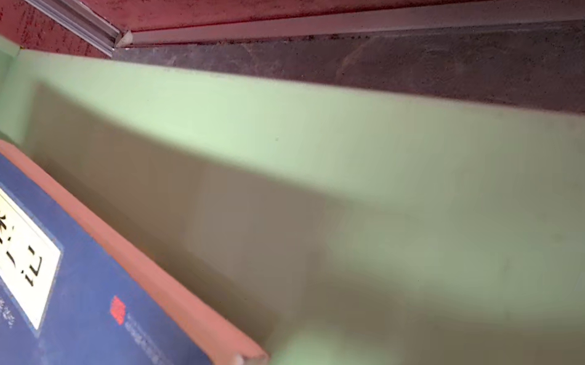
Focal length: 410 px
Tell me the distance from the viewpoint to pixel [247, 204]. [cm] 14 centimeters.
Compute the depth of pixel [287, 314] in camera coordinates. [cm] 12 centimeters.
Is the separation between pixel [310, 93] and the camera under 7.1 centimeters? No.
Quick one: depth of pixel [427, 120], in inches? 5 inches.
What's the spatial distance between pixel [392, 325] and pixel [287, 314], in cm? 3 centimeters.
